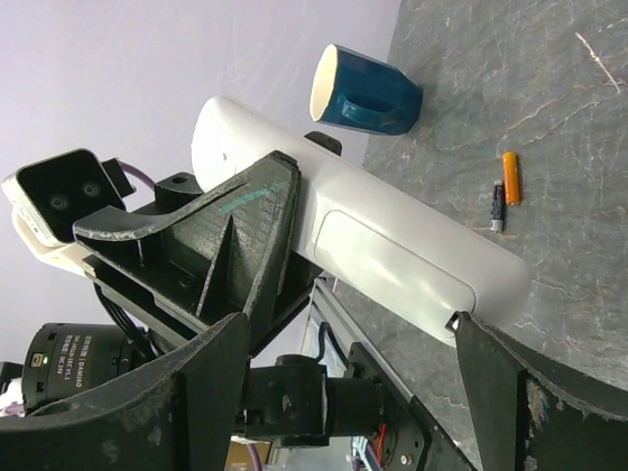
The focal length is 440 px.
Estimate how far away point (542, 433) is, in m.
0.083
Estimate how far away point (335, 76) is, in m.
0.443
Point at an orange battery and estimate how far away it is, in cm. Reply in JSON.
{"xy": [511, 184], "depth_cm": 34.0}
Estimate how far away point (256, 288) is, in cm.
16.7
